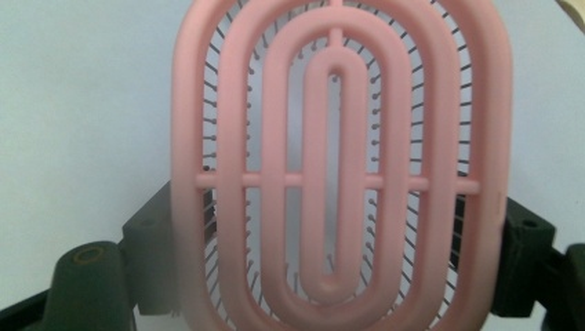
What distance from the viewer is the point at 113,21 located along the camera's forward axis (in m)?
0.18

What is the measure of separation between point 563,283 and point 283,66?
7.3 centimetres

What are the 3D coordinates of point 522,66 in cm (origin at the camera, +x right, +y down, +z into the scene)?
(16.0, -6.8, 20.7)

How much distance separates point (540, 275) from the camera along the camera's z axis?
0.07 m

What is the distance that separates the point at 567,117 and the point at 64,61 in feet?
1.05

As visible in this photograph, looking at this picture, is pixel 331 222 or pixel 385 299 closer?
pixel 385 299

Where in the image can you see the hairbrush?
[338, 166]

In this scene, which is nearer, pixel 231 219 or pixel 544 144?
pixel 231 219

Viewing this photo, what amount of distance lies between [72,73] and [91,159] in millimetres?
52

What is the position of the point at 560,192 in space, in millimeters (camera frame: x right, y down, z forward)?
(171, 17, 189)

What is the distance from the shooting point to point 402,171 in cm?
6.3

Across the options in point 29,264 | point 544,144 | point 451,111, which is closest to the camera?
point 451,111

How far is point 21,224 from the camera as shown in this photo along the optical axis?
152mm

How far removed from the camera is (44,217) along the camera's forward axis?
0.15m

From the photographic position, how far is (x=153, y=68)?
175mm

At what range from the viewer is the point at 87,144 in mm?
163

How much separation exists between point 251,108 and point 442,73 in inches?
5.16

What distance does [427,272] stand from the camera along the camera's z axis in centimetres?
6.2
